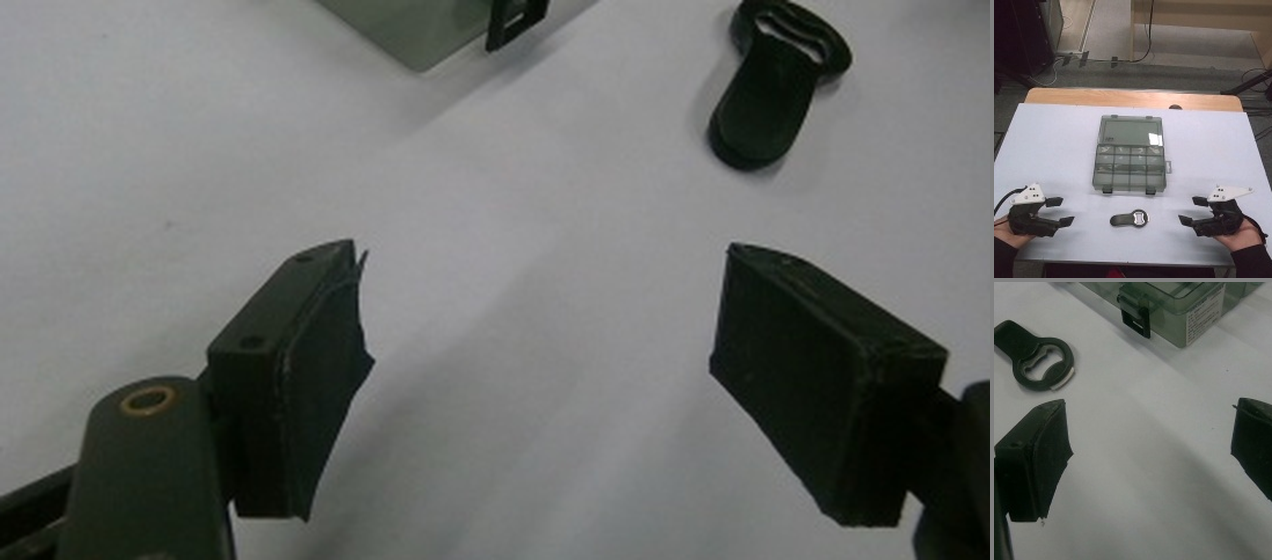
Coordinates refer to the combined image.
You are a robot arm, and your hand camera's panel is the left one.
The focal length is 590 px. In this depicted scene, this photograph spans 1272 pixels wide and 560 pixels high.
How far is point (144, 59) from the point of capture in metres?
0.158

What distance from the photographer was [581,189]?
0.169 meters

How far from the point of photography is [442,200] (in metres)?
0.157

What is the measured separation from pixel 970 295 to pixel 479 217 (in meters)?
0.153

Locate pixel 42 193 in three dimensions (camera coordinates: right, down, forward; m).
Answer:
(-0.107, -0.021, 0.134)

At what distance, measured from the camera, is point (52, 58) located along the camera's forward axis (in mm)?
153

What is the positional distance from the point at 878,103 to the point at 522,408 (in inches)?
7.40

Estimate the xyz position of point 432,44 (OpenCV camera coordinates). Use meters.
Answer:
(-0.019, -0.070, 0.172)

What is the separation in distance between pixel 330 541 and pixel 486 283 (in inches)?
2.67

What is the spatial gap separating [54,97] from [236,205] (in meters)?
0.058

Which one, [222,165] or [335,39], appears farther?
[335,39]

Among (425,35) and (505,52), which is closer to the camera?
(425,35)

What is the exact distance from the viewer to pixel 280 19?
176 millimetres

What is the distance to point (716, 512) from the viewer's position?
131mm

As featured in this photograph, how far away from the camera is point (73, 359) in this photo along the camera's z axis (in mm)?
118

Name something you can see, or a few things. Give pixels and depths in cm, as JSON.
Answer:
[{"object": "black bottle opener", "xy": [772, 78], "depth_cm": 20.0}]

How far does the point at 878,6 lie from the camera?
10.09 inches

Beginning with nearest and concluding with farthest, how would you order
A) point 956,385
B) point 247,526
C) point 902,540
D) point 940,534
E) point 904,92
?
point 940,534 → point 247,526 → point 902,540 → point 956,385 → point 904,92
